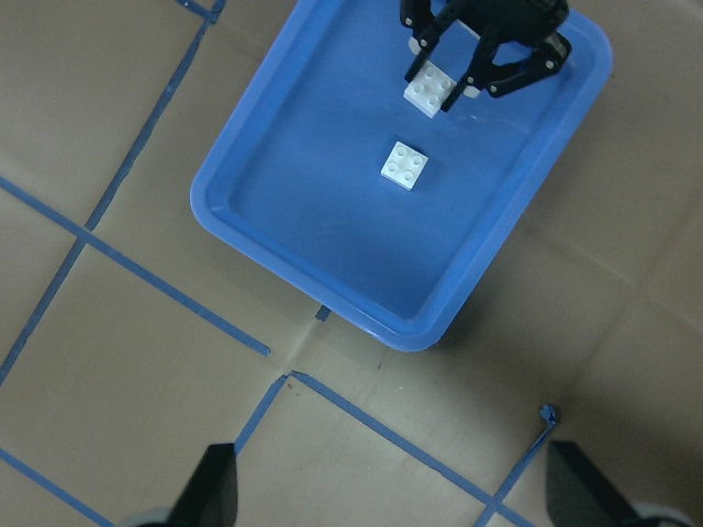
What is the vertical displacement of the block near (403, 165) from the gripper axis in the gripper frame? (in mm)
up by 117
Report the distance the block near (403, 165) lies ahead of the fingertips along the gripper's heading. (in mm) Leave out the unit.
325
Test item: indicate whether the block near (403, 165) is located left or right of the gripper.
right
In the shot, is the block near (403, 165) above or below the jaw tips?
above
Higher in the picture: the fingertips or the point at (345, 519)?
the fingertips
